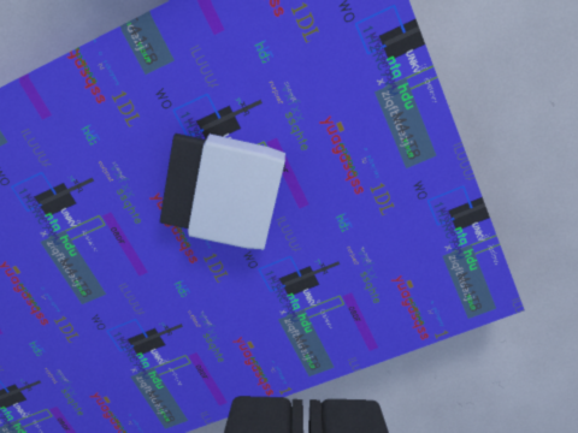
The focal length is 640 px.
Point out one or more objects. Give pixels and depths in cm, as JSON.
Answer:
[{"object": "plug", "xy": [222, 189], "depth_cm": 20.6}, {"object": "book", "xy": [151, 307], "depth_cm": 23.6}]

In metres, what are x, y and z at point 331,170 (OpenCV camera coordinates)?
(0.014, -0.016, 0.214)

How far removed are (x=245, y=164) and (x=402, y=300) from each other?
0.259 feet

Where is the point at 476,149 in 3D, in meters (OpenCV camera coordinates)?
(0.067, -0.024, 0.229)

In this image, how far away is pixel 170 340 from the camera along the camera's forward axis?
9.50 inches

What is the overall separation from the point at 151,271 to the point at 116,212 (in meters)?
0.025

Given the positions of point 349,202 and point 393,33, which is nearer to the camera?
point 393,33

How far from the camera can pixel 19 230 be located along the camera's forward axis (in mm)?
224

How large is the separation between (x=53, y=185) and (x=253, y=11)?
90 mm

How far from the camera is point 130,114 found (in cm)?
20.7

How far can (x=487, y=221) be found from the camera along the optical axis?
0.723 ft

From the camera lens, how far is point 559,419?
0.903 ft

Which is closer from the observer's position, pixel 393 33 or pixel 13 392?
pixel 393 33

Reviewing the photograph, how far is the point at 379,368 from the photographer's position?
26.7 cm

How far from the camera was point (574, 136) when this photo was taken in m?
0.227

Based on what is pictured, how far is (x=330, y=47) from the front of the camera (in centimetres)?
19.8

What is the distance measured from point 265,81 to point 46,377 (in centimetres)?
14.6
